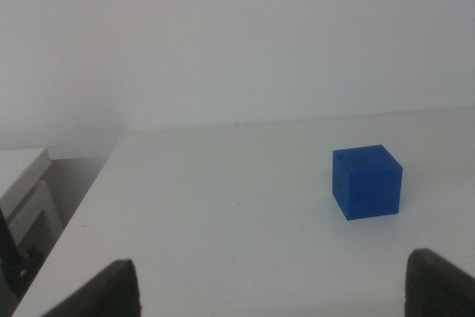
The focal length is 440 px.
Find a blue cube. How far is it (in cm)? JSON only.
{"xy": [367, 181], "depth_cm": 39.6}
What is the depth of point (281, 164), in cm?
53.0
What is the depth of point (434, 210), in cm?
42.2
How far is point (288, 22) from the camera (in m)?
0.571
